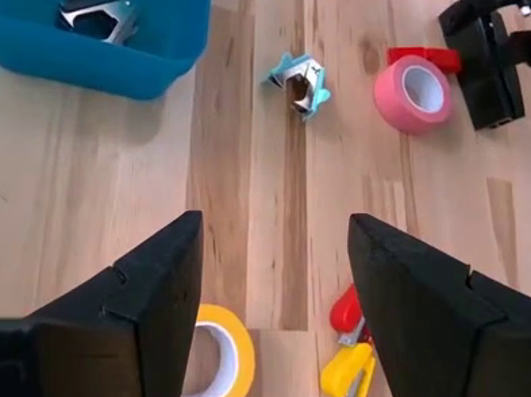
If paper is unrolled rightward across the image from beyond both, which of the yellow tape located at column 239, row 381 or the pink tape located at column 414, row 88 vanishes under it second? the pink tape
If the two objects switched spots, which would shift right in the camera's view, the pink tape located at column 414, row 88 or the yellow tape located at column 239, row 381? the yellow tape
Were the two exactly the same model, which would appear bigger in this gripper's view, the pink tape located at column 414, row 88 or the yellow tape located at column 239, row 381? the yellow tape
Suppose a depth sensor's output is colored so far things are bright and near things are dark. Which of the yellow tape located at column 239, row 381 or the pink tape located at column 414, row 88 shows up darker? the yellow tape
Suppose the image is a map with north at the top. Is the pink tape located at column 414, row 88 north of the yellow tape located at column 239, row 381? yes
